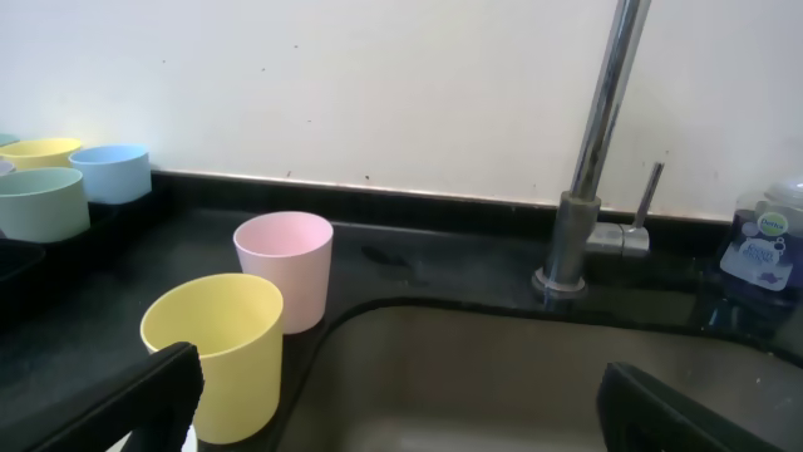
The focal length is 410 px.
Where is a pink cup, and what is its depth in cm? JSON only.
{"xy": [282, 239], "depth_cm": 36.2}
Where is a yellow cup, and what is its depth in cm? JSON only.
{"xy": [218, 313], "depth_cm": 28.0}
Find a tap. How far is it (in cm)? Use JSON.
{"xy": [581, 236], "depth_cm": 38.6}
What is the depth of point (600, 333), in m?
0.38
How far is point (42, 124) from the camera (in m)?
0.53
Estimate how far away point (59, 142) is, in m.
0.51
